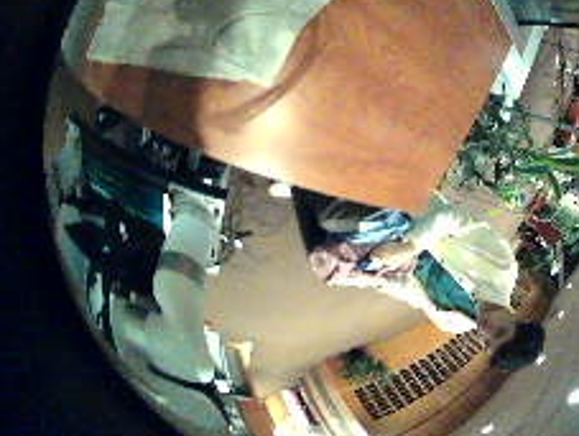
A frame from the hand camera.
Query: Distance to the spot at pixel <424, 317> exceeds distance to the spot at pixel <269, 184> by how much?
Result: Approx. 2.414 metres.
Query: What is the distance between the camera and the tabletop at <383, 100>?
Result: Approx. 0.260 metres.
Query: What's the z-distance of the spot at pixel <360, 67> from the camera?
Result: Approx. 0.227 metres.
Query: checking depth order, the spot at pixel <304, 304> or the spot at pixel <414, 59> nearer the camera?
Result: The spot at pixel <414, 59>.
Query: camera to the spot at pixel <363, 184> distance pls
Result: Approx. 0.373 metres.
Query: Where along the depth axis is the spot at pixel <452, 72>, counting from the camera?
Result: Approx. 0.206 metres.
